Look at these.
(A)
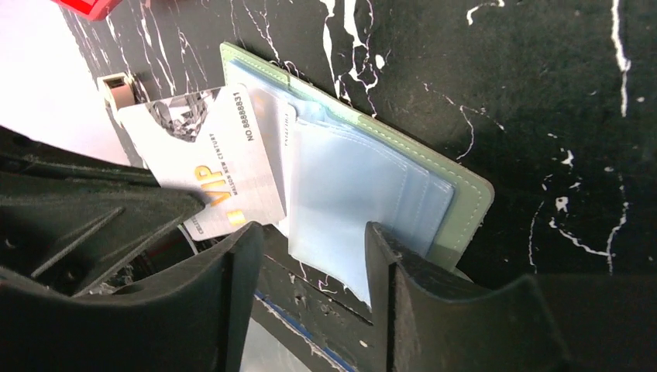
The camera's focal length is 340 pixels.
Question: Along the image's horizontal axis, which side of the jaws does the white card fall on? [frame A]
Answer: left

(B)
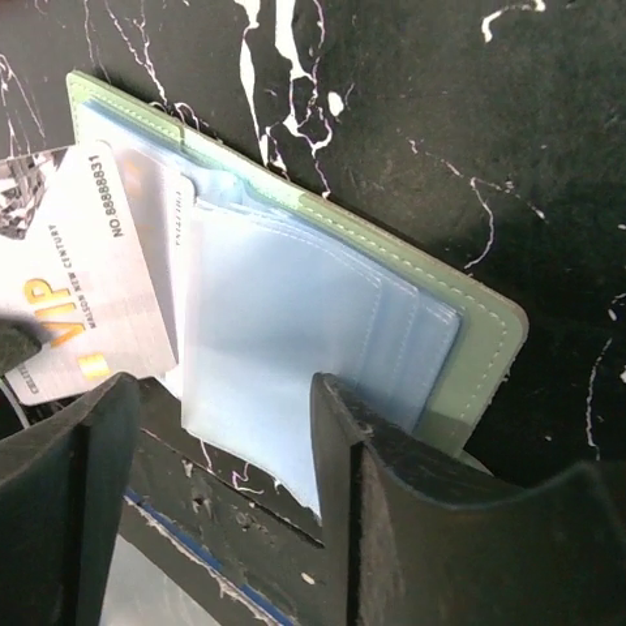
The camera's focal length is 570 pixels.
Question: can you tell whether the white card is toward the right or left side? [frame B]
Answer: left

